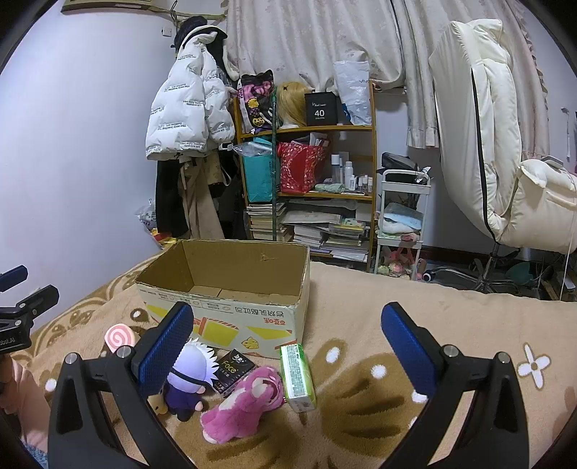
> what depth is the point at column 218, row 384 at
Report lengths in mm. Use a full sentence.
The camera sees the point at column 218, row 384 at a depth of 224 mm.
> Which is farther from the spot the photo was taken from, the point at column 246, row 321 or the point at column 240, row 216? Use a full sentence.
Out of the point at column 246, row 321 and the point at column 240, row 216, the one further from the camera is the point at column 240, row 216.
> The point at column 439, row 245 vs the point at column 236, row 413: how much deeper into the scene is the first? Report lengths in mm. Use a full sentence.
The extra depth of the point at column 439, row 245 over the point at column 236, row 413 is 957 mm.
> Say whether the point at column 355, row 254 is located less than 500 mm from the camera that shot this.
no
> Work out how far the point at column 120, row 256 is from the camera's viewpoint. Report lengths in mm. Use a full sentence.
The point at column 120, row 256 has a depth from the camera of 1069 mm.
